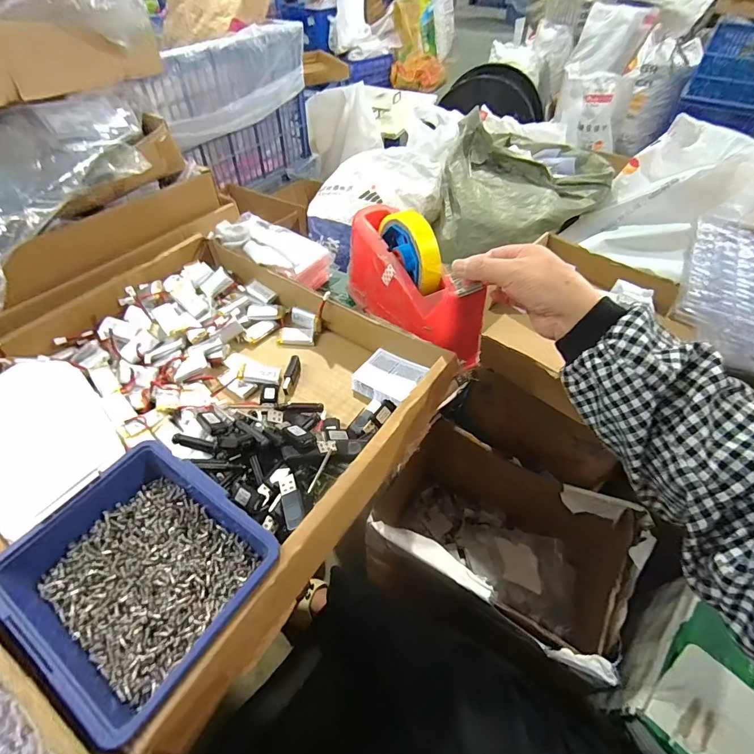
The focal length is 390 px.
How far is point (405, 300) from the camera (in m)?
0.393
